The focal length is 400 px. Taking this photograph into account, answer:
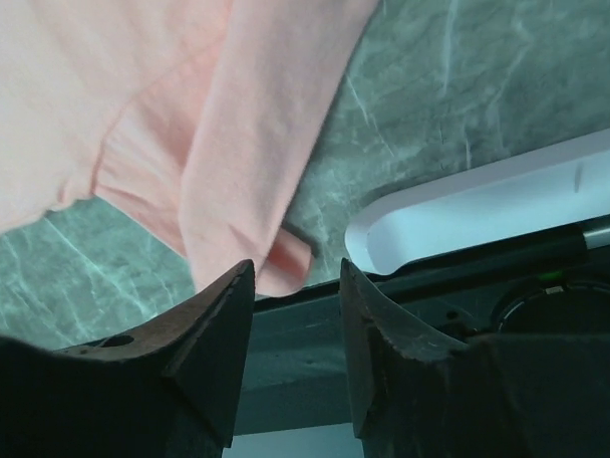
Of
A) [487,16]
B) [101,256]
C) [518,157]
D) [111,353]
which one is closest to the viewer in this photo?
[111,353]

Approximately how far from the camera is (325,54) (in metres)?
0.16

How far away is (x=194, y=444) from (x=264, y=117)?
0.416ft

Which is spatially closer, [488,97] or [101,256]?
[488,97]

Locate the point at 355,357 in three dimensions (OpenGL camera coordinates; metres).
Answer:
(0.012, -0.031, -0.095)

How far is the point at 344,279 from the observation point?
0.425ft

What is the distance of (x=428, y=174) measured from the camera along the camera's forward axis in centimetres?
18.6

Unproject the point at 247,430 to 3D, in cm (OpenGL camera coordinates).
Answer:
(-4.7, -16.5, -32.4)

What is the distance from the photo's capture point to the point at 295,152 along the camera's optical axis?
177 millimetres

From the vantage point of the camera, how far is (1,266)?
0.923ft

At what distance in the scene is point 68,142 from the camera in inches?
8.43

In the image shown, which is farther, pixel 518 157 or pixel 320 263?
pixel 320 263

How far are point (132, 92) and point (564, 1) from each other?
188 mm

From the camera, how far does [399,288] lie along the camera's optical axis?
220 mm

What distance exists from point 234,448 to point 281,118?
0.985 ft

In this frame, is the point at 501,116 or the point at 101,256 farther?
the point at 101,256

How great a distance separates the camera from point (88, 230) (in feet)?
0.81

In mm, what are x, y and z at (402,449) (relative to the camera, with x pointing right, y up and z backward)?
(15, -34, -61)

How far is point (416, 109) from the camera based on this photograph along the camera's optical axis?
0.563 feet

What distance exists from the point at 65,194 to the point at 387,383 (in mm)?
239

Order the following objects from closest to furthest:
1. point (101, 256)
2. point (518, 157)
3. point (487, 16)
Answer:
point (487, 16), point (518, 157), point (101, 256)

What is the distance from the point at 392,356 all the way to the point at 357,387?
32 millimetres

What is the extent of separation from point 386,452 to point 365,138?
0.459 feet
